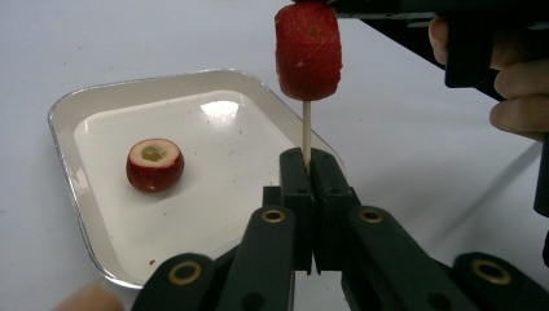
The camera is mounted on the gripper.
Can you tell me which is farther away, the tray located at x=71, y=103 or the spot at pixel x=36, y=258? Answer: the tray located at x=71, y=103
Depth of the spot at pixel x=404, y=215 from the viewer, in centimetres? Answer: approximately 19.5 centimetres
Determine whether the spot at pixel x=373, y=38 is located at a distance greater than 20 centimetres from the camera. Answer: yes
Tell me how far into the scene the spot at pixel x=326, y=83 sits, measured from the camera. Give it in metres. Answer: approximately 0.073 metres
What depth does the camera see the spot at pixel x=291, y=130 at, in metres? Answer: approximately 0.219 metres
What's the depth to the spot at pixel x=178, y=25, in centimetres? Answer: approximately 32.8 centimetres
